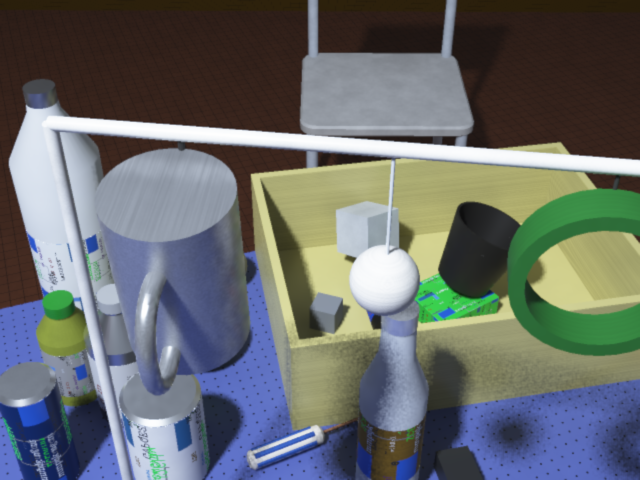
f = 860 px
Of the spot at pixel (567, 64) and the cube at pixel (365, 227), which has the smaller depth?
The cube at pixel (365, 227)
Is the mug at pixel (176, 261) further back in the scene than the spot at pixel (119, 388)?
No
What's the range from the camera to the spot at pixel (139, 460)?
31.1 inches
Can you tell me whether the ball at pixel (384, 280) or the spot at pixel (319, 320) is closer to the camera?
The ball at pixel (384, 280)
